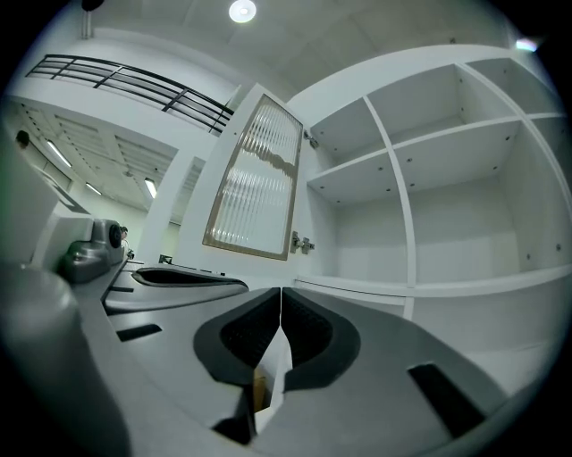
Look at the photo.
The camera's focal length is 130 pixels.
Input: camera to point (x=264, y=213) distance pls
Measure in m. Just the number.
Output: 0.326
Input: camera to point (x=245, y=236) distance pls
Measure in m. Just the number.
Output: 0.287
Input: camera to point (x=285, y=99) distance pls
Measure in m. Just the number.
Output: 2.748
